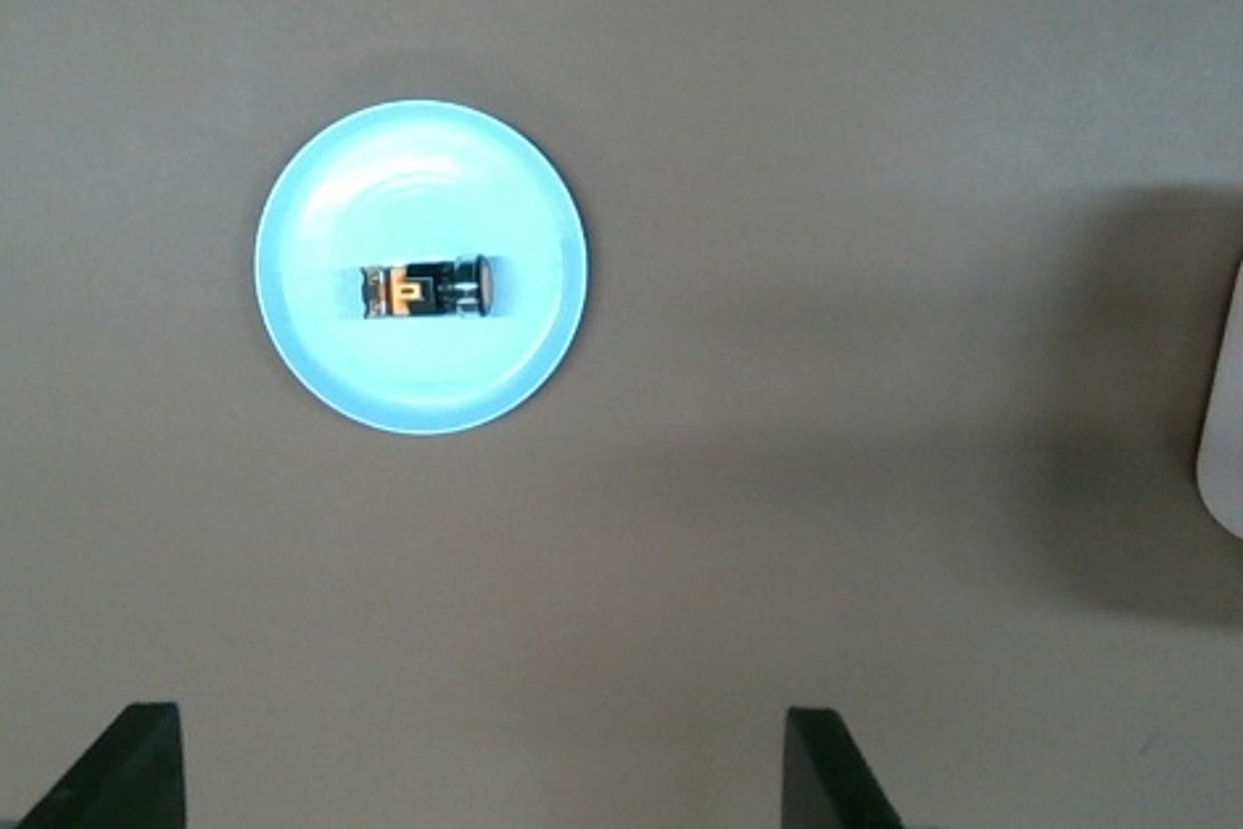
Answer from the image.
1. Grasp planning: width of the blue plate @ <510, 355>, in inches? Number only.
7.3
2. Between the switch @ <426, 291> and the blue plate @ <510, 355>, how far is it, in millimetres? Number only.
68
